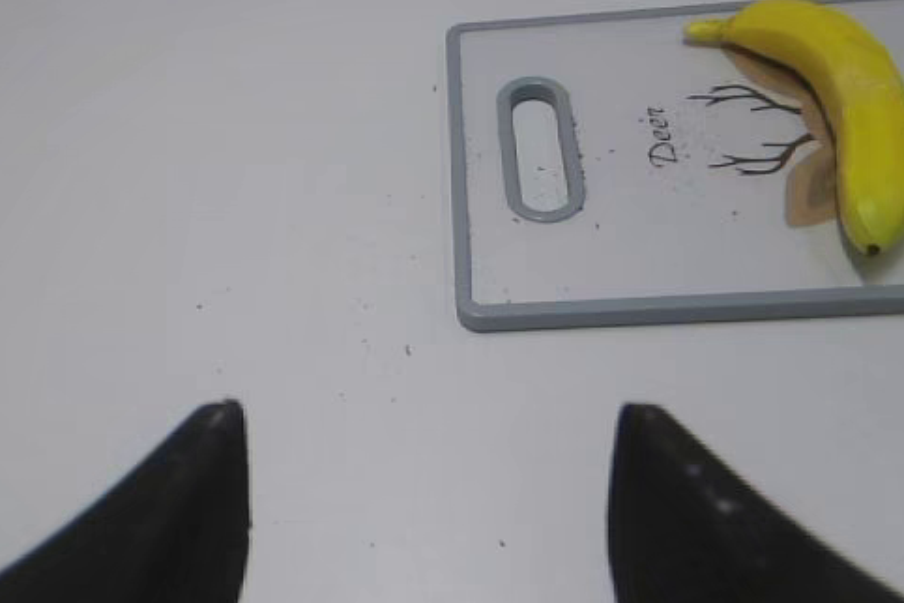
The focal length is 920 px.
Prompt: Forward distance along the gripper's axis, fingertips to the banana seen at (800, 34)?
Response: Around 397mm

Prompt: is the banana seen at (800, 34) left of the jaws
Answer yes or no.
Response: No

